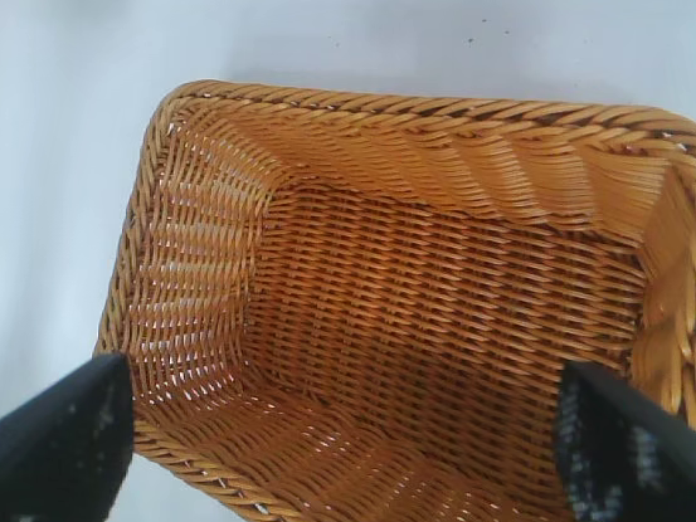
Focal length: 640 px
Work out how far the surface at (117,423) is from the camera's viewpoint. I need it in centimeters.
11.3 cm

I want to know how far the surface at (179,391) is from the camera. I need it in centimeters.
35.8 cm

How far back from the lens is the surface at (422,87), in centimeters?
34.9 cm

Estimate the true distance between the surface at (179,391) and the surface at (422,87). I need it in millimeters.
213 mm

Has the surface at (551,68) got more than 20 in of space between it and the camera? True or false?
false

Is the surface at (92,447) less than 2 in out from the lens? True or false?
false

